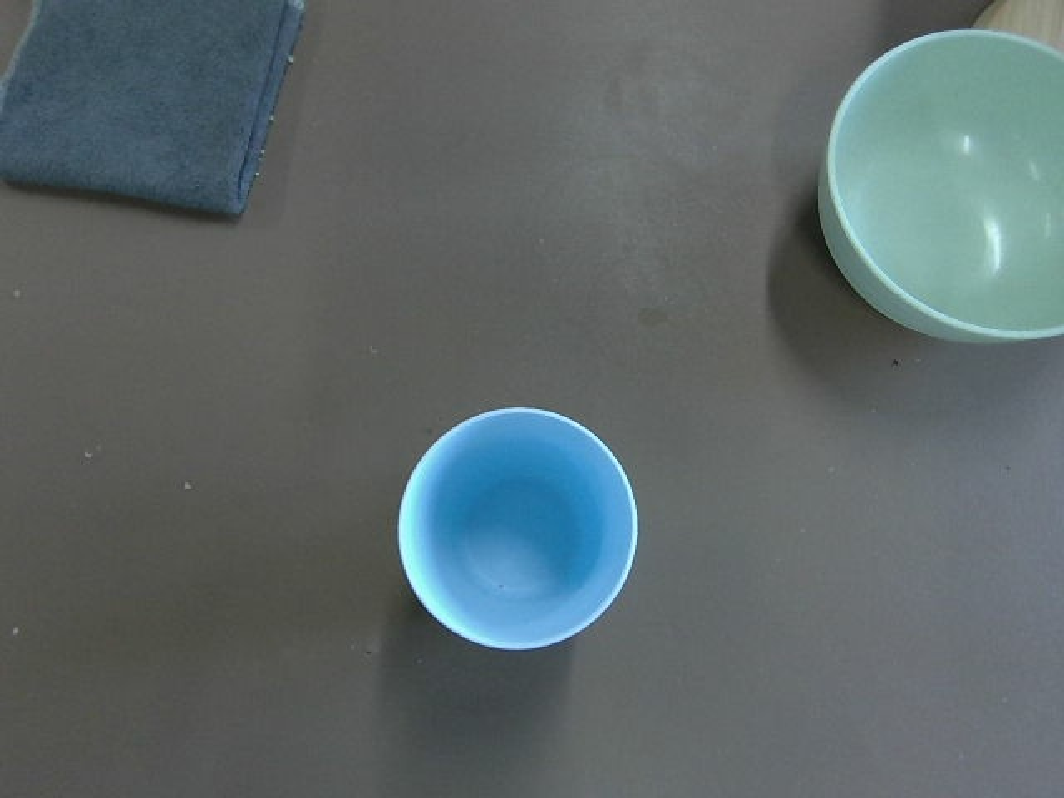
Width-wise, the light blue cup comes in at 7.7 cm.
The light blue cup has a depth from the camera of 32.8 cm.
